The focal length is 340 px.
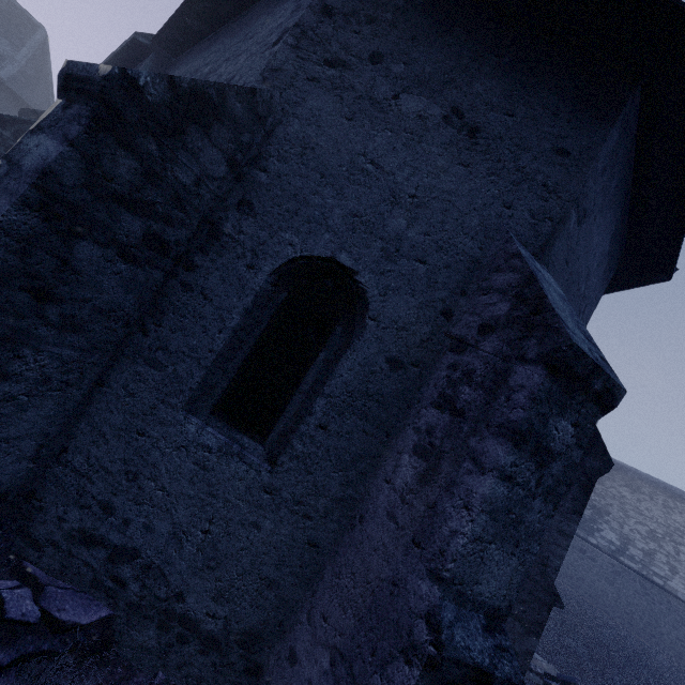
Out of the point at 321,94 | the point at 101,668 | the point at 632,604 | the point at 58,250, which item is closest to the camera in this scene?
the point at 58,250

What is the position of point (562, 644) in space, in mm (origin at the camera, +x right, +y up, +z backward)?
(5694, -7828, -8867)

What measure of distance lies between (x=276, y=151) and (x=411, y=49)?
177 cm

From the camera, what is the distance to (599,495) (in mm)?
23297

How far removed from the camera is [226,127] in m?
2.95

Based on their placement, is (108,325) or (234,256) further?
(234,256)

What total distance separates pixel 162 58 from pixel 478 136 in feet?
26.0

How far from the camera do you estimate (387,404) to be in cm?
308

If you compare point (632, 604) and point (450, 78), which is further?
point (632, 604)

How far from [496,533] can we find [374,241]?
8.24 ft

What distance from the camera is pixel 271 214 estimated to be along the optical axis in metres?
3.29

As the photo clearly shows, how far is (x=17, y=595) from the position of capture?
2.47m

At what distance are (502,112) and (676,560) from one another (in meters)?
27.6

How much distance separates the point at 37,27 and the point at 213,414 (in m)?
30.0

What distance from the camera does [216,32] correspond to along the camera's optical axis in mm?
6074

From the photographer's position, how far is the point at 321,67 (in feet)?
11.4

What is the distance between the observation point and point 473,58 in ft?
11.5

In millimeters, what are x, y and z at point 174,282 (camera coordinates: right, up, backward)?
(-1566, 565, -3201)

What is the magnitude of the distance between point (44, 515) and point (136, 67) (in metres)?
9.86

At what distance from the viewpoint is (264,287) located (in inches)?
129

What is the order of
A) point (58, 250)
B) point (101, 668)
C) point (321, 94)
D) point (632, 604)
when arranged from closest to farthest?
point (58, 250)
point (101, 668)
point (321, 94)
point (632, 604)

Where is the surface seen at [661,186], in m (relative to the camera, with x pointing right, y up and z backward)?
(3.99, 1.95, -4.28)

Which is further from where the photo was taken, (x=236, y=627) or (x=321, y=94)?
(x=321, y=94)
